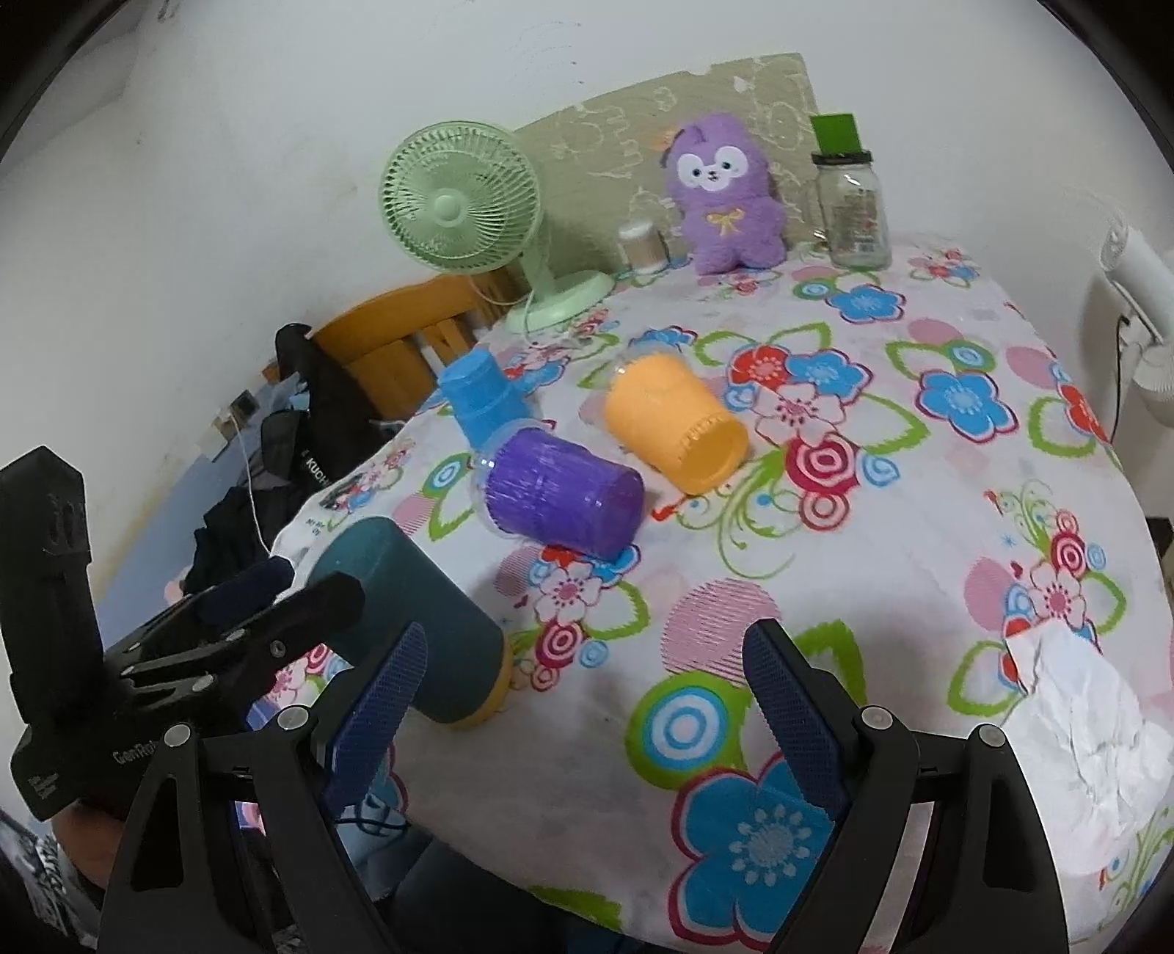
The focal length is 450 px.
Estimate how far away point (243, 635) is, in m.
0.103
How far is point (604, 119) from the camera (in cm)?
46.7
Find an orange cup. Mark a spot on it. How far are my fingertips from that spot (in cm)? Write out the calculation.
Where the fingertips would meet: at (587, 627), depth ≈ 12.9 cm
Orange cup: at (662, 412), depth ≈ 24.8 cm
Forward = object depth − fingertip depth = 24.8 − 12.9 = 11.9 cm
Right of the fingertips ≈ 4.3 cm
Down from the fingertips ≈ -8.7 cm
Straight-line distance = √(forward² + right² + down²) = √(11.9² + 4.3² + (-8.7)²) = 15.4 cm
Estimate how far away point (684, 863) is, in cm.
13.3
